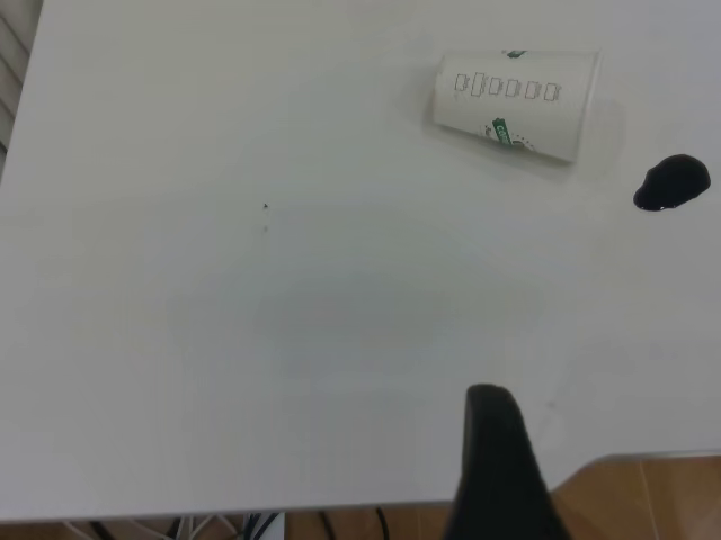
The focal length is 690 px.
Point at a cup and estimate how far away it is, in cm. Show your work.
Location: (516, 98)
Edges: (438, 70), (588, 108)
Span in the image = sqrt((588 - 438)^2 + (108 - 70)^2) = 155 px
Actual span ≈ 12.2 cm
Depth = focal length * actual span / span in the image = 690 * 12.2 / 155 = 54.3 cm
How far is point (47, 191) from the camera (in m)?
0.545
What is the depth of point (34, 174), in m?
0.552
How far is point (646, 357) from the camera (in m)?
0.482
